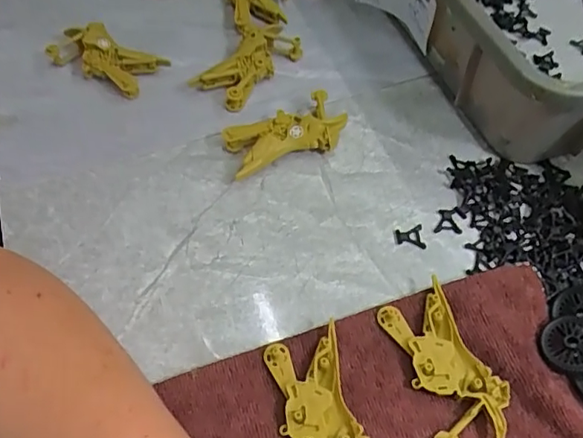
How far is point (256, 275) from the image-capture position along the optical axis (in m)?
0.398

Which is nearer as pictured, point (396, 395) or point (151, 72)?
point (396, 395)

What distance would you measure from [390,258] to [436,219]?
0.172 feet

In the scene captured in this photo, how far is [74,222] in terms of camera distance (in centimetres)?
42.2

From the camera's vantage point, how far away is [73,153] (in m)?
0.466

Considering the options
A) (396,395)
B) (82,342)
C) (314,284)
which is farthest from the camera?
(314,284)

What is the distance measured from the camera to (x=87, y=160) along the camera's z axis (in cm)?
46.0

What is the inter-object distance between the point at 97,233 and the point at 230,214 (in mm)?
101

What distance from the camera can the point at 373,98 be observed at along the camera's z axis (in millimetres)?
499

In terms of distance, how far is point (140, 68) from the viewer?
1.667 ft

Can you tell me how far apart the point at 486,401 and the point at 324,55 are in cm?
33.8

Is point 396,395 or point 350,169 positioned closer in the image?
point 396,395

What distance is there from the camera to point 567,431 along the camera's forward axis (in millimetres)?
327

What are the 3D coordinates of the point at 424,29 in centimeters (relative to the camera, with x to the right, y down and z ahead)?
(11.6, -16.5, 48.2)

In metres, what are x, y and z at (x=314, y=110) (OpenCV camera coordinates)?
(0.020, -0.093, 0.475)

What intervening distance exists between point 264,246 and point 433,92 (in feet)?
0.724

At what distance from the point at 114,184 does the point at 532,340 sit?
32.8 cm

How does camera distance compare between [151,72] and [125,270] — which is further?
[151,72]

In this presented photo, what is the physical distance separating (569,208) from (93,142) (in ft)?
1.283

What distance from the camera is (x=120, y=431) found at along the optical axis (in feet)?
0.894

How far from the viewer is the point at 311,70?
0.512 m

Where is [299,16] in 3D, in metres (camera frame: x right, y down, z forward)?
(0.008, -0.197, 0.539)

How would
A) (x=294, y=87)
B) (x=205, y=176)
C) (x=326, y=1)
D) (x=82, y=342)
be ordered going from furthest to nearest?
(x=326, y=1) → (x=294, y=87) → (x=205, y=176) → (x=82, y=342)
